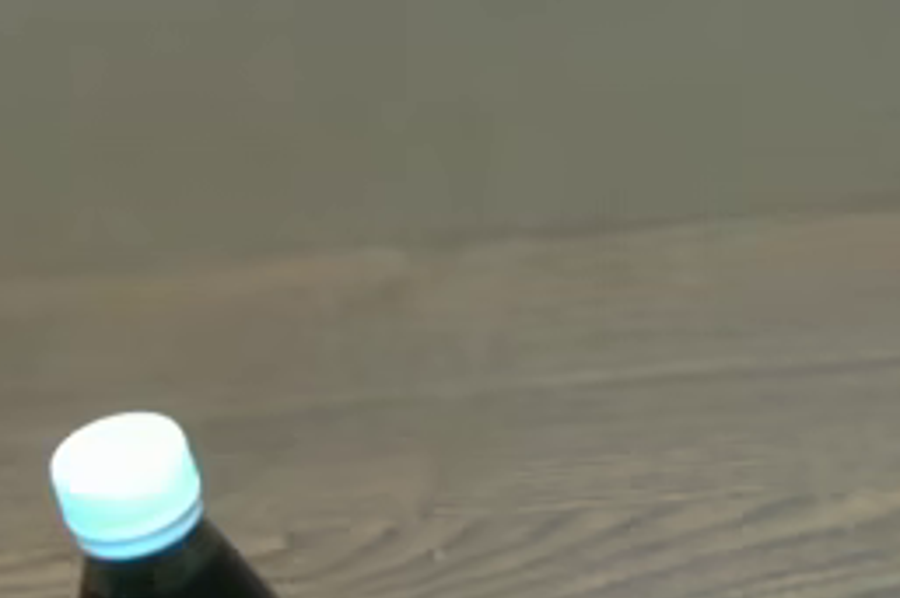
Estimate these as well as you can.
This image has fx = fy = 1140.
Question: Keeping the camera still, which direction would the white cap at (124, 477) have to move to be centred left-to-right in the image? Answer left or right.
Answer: right

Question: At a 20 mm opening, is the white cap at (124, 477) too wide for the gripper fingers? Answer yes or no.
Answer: Yes.

